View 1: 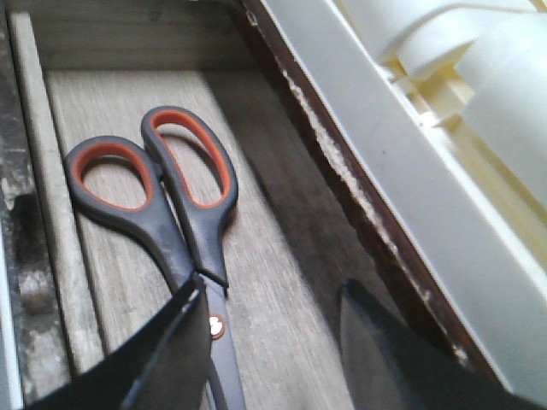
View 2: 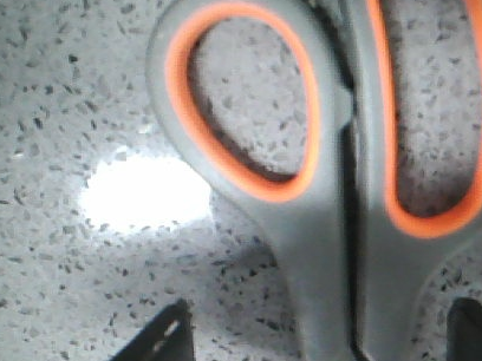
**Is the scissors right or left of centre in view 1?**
left

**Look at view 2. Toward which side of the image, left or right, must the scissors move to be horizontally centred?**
left

